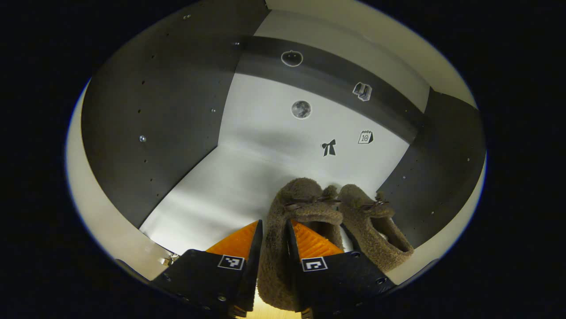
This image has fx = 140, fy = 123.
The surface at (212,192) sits 209mm from the camera.
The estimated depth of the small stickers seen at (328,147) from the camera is 314mm.
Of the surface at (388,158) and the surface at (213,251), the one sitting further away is the surface at (388,158).
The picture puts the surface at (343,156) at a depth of 325mm.
